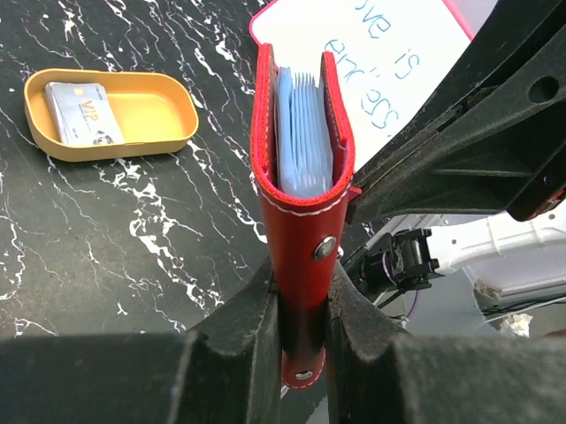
What's the depth to the orange-tan oval tin? [m] Just the number. 0.454
What is the distance between the camera and the credit cards? [m] Just the number. 0.444
For the credit cards, is its width over 0.09 meters? Write 1 for yes and 0 for no. 0
